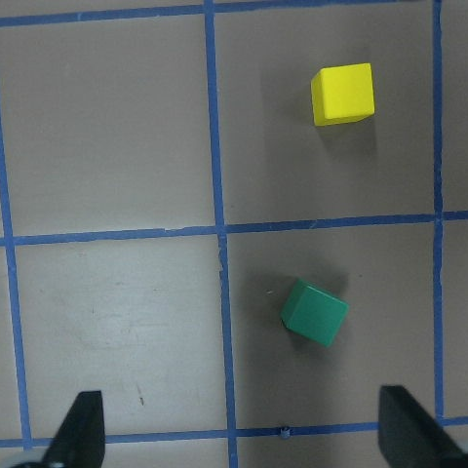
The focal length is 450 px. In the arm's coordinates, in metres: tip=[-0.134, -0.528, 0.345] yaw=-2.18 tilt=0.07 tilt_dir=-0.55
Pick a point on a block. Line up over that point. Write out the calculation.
Block: pixel (341, 90)
Going straight down, the gripper lands at: (217, 273)
Error right in the picture ≈ 0.123 m
Error up in the picture ≈ 0.185 m
Picture right, in the arm's axes = (cos(yaw), sin(yaw)) = (cos(-2.18), sin(-2.18)) = (-0.572, -0.820)
Picture up, in the arm's axes = (-sin(yaw), cos(yaw)) = (0.820, -0.572)
Move = error right × picture right + error up × picture up = 0.123 × (-0.572, -0.820) + 0.185 × (0.820, -0.572) = (0.081, -0.207) m
New position = tip + move = (-0.134, -0.528) + (0.081, -0.207) = (-0.053, -0.735) m
Length of the move = √(0.081² + (-0.207)²) = 0.222 m
Lined up already (within 0.02 m)? 0.222 ≥ 0.02, so no
